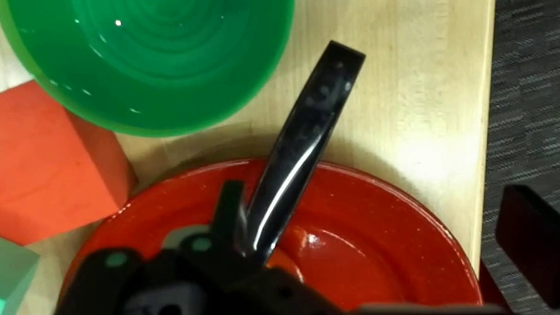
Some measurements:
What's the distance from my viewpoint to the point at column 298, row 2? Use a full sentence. The range from the camera to the point at column 298, row 2 is 23.9 cm.
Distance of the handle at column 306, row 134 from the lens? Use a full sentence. Relative to the camera, the handle at column 306, row 134 sits at a depth of 19.3 cm.
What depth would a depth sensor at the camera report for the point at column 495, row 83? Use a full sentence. Judging by eye, the point at column 495, row 83 is 129.0 cm from the camera.
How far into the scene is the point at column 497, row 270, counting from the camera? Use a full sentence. The point at column 497, row 270 has a depth from the camera of 148.2 cm.
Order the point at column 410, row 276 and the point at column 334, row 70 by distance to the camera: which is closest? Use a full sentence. Comparing the point at column 410, row 276 and the point at column 334, row 70, the smaller distance from the camera belongs to the point at column 334, row 70.
